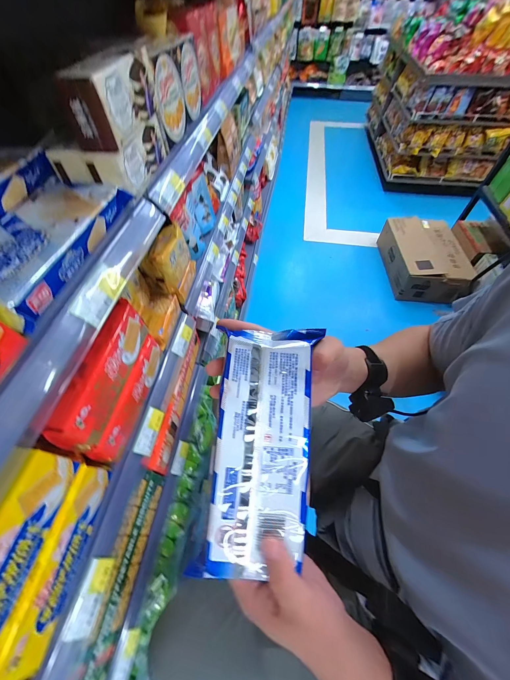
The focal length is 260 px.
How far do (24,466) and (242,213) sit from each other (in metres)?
1.341

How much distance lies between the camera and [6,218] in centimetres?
31.3

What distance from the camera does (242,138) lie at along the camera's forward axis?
1169mm

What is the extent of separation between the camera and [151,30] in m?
0.512

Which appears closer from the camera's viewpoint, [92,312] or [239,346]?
[239,346]

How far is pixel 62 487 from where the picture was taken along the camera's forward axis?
0.342 metres

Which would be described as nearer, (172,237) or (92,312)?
(92,312)

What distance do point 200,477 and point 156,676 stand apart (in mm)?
422

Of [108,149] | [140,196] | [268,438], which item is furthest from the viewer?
[140,196]

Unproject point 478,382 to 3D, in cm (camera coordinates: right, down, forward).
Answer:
(22.2, 4.3, 25.7)

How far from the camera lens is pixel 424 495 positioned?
0.300 m

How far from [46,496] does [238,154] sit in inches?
49.88

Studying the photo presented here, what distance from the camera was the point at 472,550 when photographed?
236mm

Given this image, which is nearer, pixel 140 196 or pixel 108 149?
pixel 108 149

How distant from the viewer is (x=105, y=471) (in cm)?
41.5

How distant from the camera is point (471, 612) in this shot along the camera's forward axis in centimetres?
22.0

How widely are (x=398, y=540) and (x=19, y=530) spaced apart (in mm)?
449

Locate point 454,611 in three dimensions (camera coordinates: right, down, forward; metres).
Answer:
(0.178, 0.242, 0.232)

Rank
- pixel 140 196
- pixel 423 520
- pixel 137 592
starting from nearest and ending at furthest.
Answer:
pixel 423 520 < pixel 140 196 < pixel 137 592

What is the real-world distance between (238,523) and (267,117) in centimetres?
254.6

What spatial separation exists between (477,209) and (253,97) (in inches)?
60.36

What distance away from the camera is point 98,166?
1.162 ft

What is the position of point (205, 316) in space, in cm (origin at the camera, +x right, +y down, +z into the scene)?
(-16.7, -8.0, 87.5)
